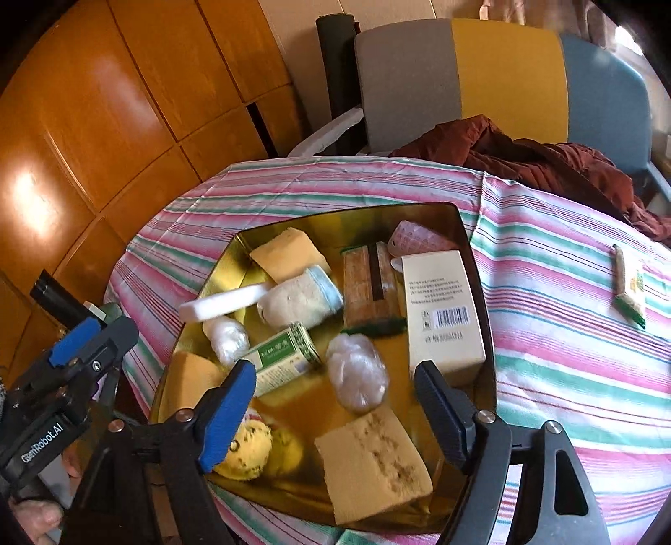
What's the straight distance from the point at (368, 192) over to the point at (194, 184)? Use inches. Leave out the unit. 30.7
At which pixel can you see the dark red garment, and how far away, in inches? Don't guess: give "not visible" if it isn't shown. (524, 159), 13.7 inches
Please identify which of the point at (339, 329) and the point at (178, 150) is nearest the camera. point at (339, 329)
